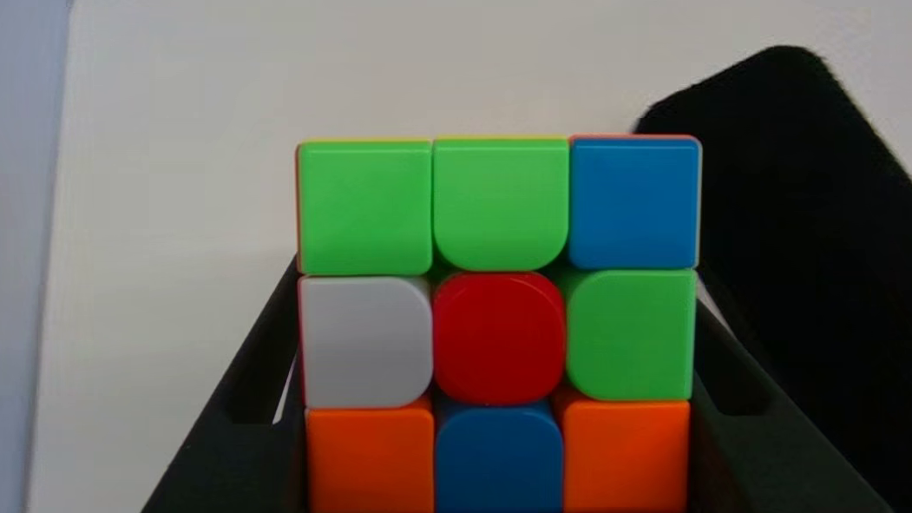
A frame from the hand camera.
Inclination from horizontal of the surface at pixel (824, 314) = 2°
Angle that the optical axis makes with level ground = 77°
